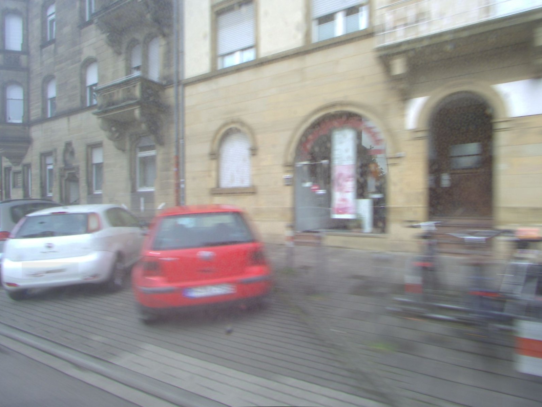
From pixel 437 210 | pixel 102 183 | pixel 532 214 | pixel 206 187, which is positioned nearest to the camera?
pixel 532 214

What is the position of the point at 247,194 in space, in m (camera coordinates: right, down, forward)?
(-0.73, -0.26, 10.39)

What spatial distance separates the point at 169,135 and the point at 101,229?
24.1 ft

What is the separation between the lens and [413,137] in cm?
782

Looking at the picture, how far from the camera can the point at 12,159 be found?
1876 cm

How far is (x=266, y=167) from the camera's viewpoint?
32.9 feet

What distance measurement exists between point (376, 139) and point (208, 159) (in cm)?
555

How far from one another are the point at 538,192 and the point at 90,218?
844 cm

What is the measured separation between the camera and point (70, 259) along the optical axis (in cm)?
527

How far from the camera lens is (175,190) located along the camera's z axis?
12.0m

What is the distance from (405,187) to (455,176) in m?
2.94

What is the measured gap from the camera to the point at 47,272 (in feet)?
17.0

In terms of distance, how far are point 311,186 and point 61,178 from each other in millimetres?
12790

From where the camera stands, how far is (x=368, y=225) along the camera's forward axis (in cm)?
919

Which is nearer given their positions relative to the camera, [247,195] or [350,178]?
[350,178]

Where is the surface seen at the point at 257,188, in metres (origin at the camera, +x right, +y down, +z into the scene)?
(-0.40, -0.45, 10.19)

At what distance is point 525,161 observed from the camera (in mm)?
6681

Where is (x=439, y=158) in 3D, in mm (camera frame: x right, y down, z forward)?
(5097, -1315, 9969)

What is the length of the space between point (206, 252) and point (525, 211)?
21.6 feet

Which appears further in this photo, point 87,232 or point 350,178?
point 350,178

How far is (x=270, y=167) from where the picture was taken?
996 centimetres

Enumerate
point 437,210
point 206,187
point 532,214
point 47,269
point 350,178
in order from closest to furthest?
point 47,269
point 532,214
point 350,178
point 437,210
point 206,187

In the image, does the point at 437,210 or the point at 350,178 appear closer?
the point at 350,178
